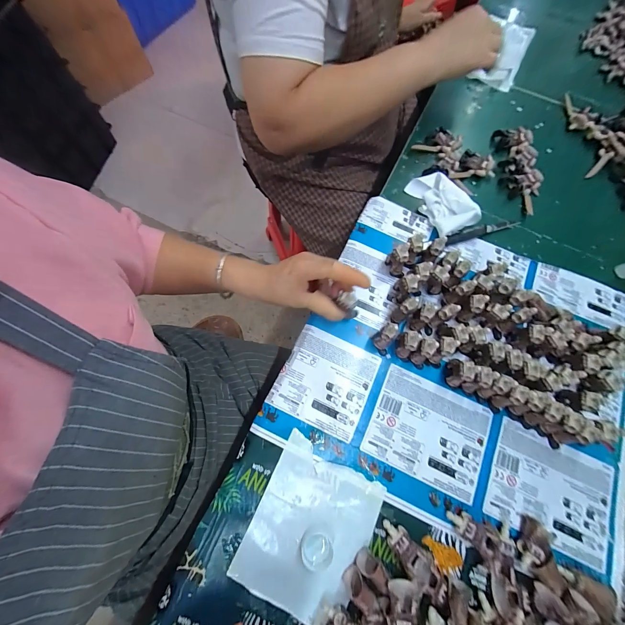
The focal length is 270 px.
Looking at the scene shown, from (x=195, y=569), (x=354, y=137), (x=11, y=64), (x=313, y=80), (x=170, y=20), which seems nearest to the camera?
(x=195, y=569)

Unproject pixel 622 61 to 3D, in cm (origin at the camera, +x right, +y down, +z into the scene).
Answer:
(58.4, -47.3, 51.0)

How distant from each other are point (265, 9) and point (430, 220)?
33.4 cm

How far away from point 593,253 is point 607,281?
0.151 ft

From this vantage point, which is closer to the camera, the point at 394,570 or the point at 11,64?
the point at 394,570

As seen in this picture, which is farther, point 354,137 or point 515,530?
point 354,137

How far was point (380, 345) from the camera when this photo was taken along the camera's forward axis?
1.092ft

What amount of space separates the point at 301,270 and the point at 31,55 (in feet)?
4.780

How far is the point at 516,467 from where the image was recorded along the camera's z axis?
313 millimetres

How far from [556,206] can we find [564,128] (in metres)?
0.174

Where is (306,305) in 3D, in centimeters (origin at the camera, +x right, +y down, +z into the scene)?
(-0.8, -0.9, 33.3)

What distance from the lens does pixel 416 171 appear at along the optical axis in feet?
1.420

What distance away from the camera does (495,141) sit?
0.466 m

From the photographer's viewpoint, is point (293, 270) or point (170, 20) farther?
point (170, 20)

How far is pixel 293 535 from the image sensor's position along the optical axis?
28.1 cm

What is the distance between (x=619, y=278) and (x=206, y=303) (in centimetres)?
113.5

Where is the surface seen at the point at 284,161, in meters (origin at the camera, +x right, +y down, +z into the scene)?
(-0.060, -0.326, 0.584)

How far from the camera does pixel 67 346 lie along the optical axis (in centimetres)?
17.1

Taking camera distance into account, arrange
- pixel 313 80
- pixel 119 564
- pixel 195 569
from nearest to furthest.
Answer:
pixel 119 564, pixel 195 569, pixel 313 80

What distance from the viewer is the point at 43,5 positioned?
1131 mm

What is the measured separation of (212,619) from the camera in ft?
0.851

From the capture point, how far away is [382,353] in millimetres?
347

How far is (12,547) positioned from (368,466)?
0.925 ft
